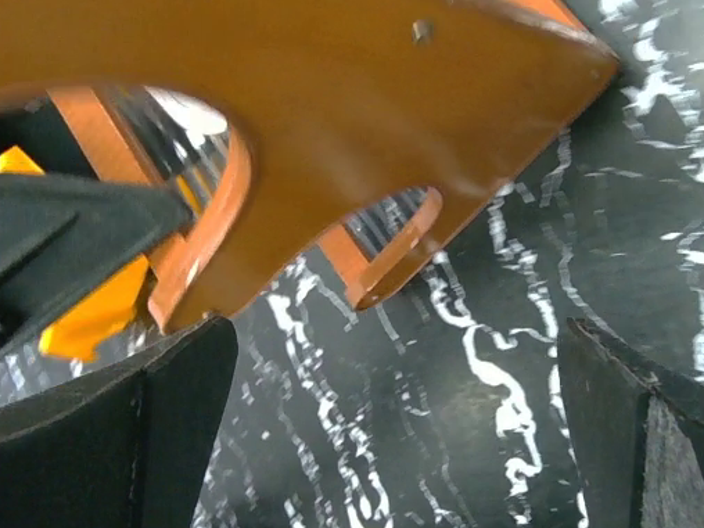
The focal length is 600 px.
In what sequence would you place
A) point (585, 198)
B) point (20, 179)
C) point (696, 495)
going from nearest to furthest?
point (696, 495) < point (20, 179) < point (585, 198)

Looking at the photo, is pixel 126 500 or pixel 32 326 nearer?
pixel 126 500

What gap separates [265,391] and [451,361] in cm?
17.1

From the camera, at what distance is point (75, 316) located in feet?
1.634

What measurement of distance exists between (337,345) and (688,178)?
0.239m

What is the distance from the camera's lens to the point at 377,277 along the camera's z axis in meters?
0.330

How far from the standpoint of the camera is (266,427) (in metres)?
0.467

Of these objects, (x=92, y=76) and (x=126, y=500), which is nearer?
(x=126, y=500)

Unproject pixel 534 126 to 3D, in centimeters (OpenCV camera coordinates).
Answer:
(7.6, -5.7, 24.2)

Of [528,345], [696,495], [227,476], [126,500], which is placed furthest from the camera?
[227,476]

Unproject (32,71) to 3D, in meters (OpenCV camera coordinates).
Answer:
(-0.060, -0.036, 0.120)

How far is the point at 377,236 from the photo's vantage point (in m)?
0.364

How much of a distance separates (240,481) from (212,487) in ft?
0.140

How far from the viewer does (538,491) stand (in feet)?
1.056

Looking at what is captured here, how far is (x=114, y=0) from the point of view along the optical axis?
116 mm

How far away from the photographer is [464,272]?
1.077ft

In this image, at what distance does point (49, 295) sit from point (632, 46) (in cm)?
25.4

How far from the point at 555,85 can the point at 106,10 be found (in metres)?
0.166

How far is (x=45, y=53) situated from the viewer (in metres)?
0.119

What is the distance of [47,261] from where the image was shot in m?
0.217

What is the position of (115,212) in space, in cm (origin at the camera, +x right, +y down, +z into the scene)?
(-7.9, -1.7, 21.4)

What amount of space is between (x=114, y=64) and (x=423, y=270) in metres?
0.241

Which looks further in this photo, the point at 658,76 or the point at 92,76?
the point at 658,76
